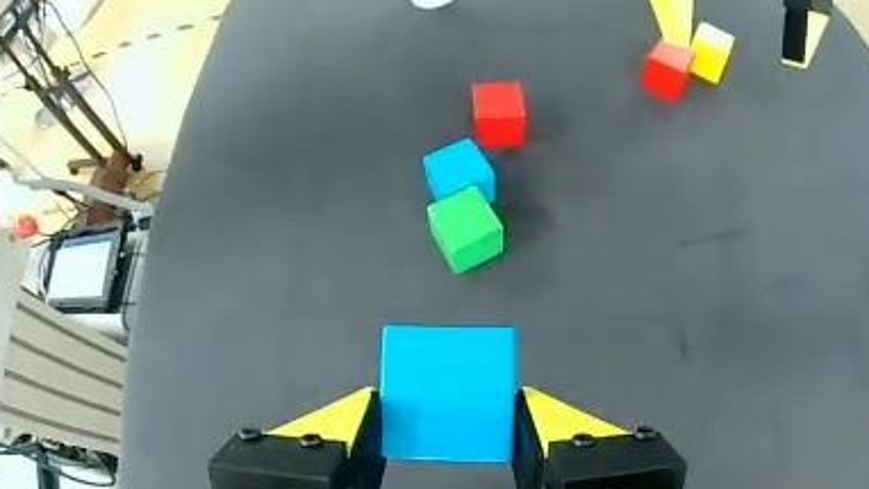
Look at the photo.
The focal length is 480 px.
Input: the green cube at pixel (467,230) how wide
A: 19mm
B: 33mm
C: 11mm
D: 6mm
Output: B
Input: Calculate the distance from the blue cube at pixel (447,378) to the red cube at pixel (499,101).
A: 151mm
B: 217mm
Output: B
Input: Could you figure out which of the green cube at pixel (467,230) and the red cube at pixel (499,101) is farther away?
A: the green cube
B: the red cube
Output: B
